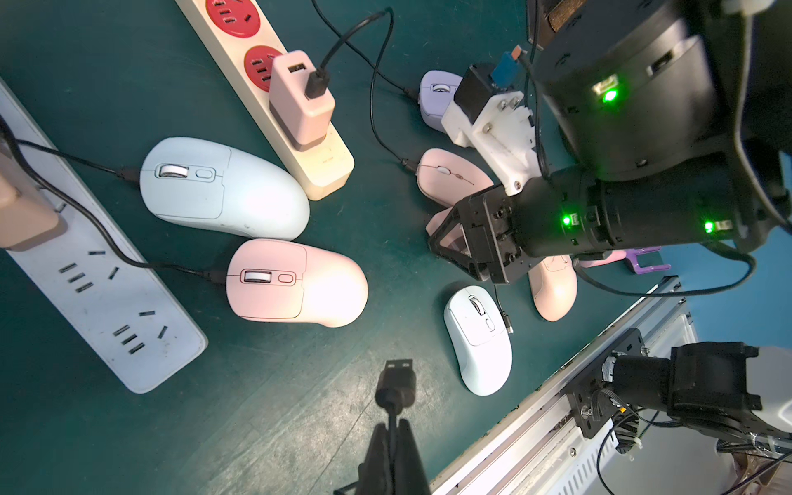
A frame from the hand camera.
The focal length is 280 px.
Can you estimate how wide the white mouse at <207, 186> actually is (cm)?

6 centimetres

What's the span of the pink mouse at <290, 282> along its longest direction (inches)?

4 inches

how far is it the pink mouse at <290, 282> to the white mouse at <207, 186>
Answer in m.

0.08 metres

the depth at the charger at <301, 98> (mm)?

177 millimetres

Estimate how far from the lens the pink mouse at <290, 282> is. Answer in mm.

199 millimetres

